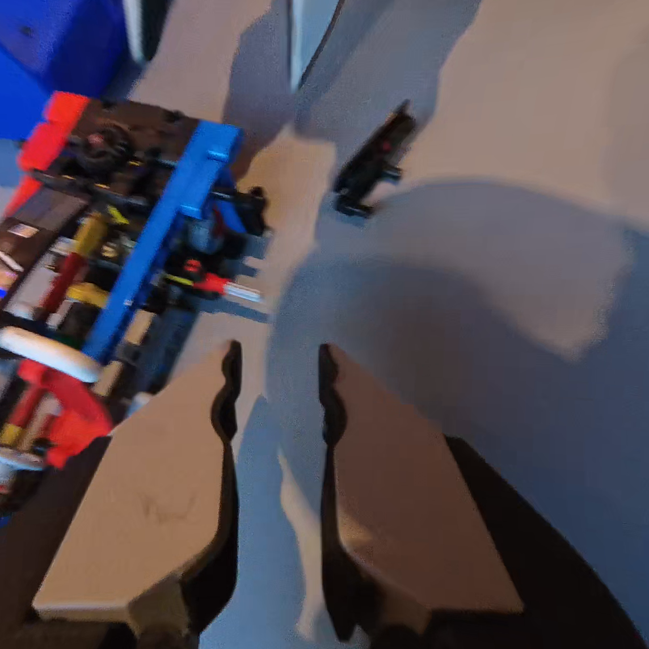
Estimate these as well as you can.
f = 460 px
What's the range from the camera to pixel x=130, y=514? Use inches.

Approx. 2.8 inches

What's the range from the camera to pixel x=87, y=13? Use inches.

Approx. 9.0 inches

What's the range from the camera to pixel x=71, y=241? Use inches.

Approx. 7.3 inches

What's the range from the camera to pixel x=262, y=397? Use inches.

Approx. 7.4 inches

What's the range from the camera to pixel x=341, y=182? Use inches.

Approx. 8.3 inches

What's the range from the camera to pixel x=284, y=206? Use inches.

Approx. 8.8 inches

